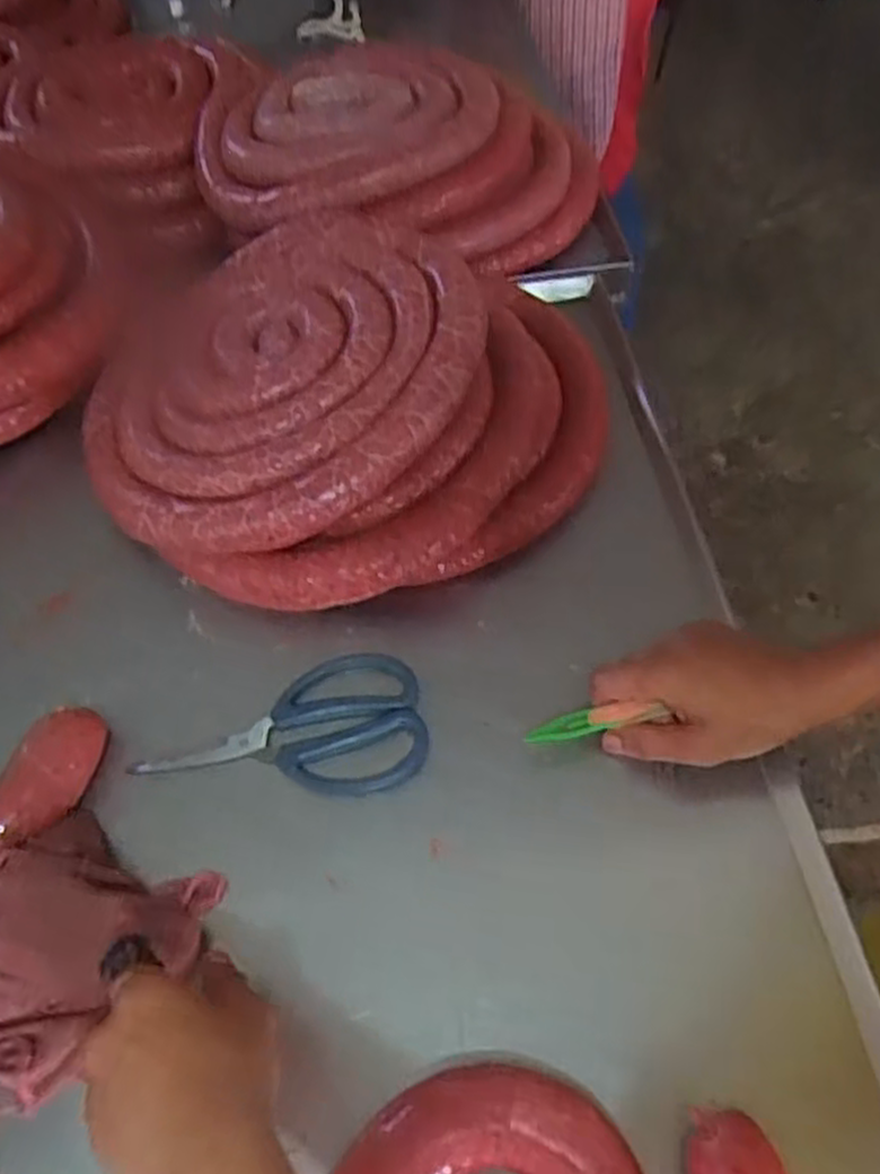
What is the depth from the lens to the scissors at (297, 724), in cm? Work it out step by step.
Opposite edges: (130, 767), (423, 765)
Physical size across the view ~ 19.3 cm
Size in the image = sqrt((423 - 130)**2 + (767 - 765)**2) = 293 px
Focal length ~ 860 px
Depth = focal length * physical size / size in the image = 860 * 19.3 / 293 = 56.6 cm
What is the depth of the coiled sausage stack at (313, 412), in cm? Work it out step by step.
Opposite edges: (85, 412), (607, 412)
Physical size across the view ~ 40.7 cm
Size in the image = 607 - 85 = 522 px
Depth = focal length * physical size / size in the image = 860 * 40.7 / 522 = 67.1 cm
